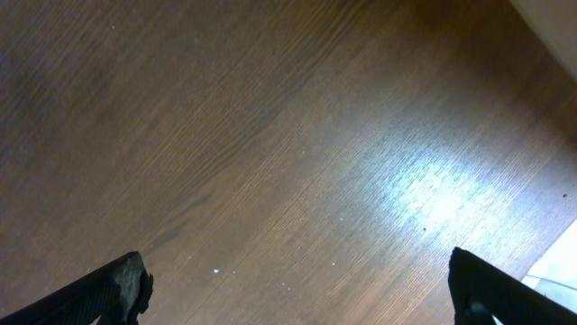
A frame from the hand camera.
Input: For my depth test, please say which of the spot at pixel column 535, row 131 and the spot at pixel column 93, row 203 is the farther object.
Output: The spot at pixel column 535, row 131.
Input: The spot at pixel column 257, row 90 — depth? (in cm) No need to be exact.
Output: Approx. 30 centimetres.
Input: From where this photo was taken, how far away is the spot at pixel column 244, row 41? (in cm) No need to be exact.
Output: Approx. 29 centimetres.
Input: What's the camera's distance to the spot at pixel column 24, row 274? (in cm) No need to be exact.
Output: Approx. 30 centimetres.
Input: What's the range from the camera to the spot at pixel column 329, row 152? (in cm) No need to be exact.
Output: Approx. 32 centimetres.
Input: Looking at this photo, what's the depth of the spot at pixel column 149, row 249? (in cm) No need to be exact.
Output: Approx. 31 centimetres.
